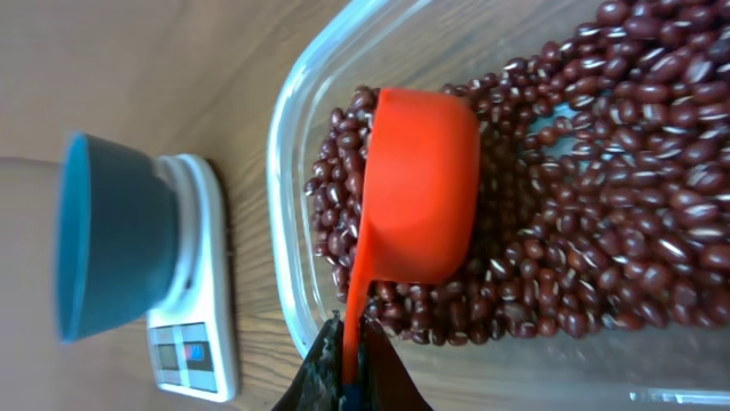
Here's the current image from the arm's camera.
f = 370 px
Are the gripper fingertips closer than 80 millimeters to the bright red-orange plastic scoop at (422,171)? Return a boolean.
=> true
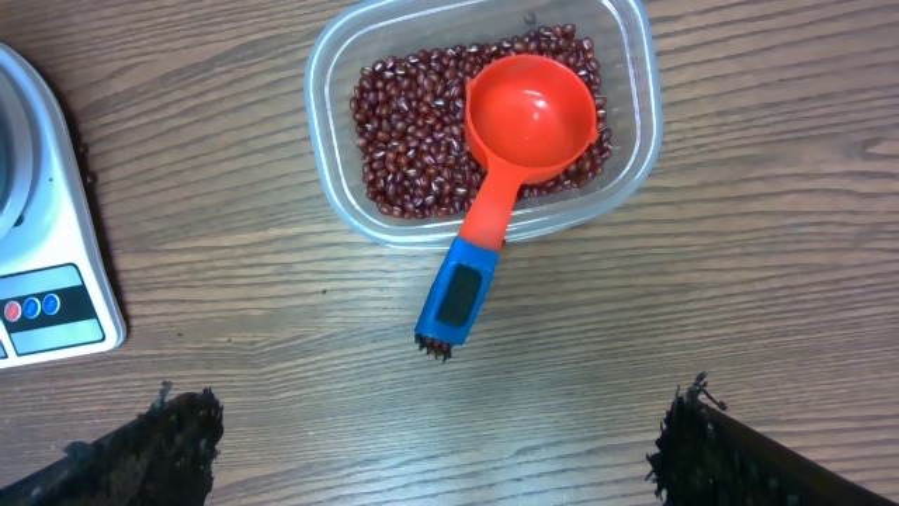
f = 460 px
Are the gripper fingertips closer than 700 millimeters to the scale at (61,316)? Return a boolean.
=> true
